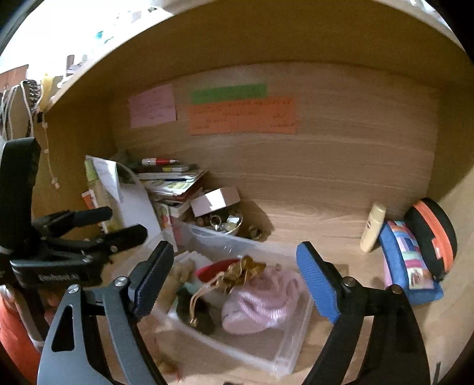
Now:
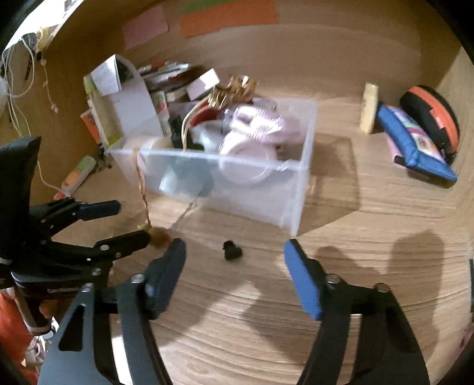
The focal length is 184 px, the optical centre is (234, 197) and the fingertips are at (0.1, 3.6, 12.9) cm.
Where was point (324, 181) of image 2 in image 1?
[315, 330]
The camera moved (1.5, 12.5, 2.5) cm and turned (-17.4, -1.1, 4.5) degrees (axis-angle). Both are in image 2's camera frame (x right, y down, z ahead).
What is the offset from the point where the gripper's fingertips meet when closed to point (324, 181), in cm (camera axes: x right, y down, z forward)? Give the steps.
Match in image 1: (315, 330)
Lens distortion: too large to triangulate
Depth ≈ 20.3 cm
Right of the camera ≈ 10.9 cm
Down from the camera ≈ -2.0 cm
Offset = (right, down, depth) − fingertips = (10.9, -2.0, 20.3) − (0.1, 3.6, 12.9) = (10.8, -5.6, 7.4) cm
Between the fingers? no
